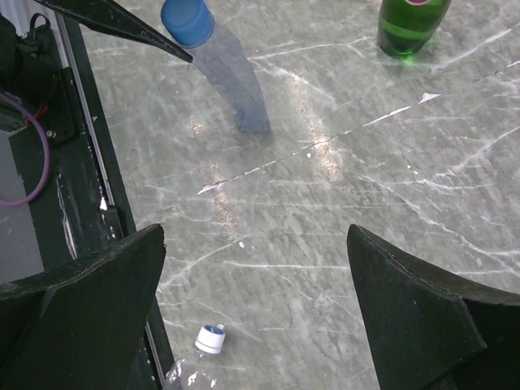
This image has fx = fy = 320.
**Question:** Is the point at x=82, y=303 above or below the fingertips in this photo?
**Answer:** below

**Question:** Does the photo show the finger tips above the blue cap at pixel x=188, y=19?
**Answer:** no

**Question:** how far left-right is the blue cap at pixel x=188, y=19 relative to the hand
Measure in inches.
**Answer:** left by 1.9 inches

